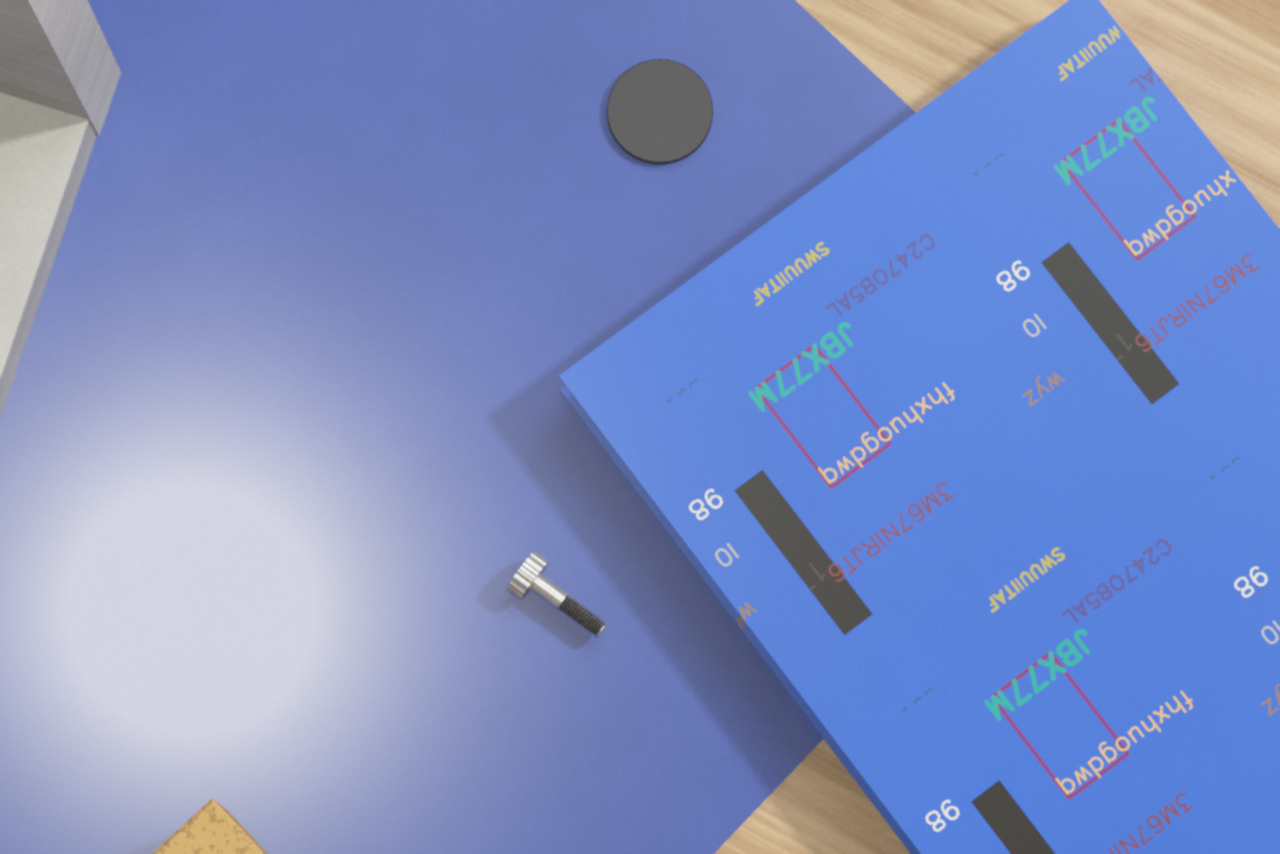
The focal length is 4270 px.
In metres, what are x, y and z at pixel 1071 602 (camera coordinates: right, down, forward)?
(0.083, 0.034, 0.822)

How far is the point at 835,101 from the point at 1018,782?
14.3 centimetres

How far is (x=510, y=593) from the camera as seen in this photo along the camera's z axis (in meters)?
0.834

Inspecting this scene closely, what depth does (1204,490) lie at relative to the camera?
32.49 inches

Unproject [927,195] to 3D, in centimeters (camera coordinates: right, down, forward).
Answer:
(5.6, -4.5, 83.4)

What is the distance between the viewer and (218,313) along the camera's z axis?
33.37 inches

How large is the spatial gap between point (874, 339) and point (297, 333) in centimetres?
11.5

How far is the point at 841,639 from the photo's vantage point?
32.29 inches

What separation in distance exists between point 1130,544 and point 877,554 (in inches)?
1.92

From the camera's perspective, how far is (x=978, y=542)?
823 millimetres

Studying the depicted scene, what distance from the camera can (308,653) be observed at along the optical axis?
0.837 m

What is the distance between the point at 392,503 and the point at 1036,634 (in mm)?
129

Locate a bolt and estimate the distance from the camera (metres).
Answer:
(552,593), 0.832 metres

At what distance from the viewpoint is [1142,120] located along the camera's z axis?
83.7cm

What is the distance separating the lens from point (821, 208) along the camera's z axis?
0.834 metres
